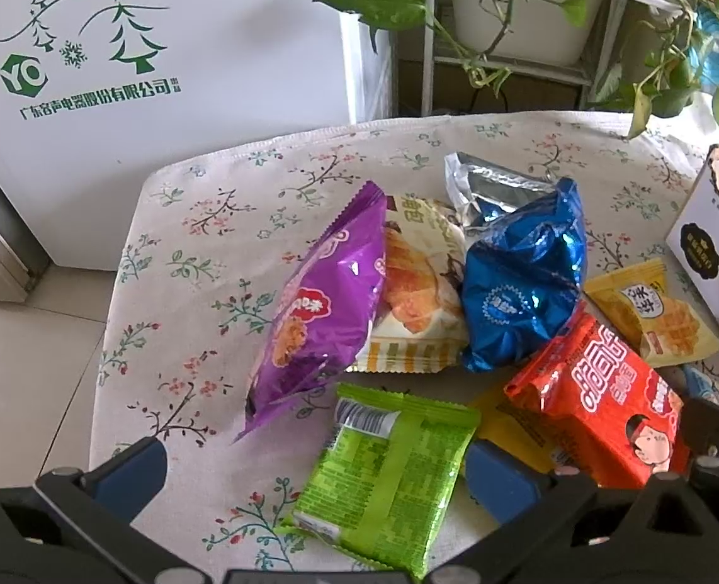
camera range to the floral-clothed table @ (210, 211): 340 mm.
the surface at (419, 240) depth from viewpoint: 248 mm.
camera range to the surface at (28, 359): 596 mm.
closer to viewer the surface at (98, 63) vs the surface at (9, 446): The surface at (98, 63).
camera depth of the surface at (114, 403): 239 mm.
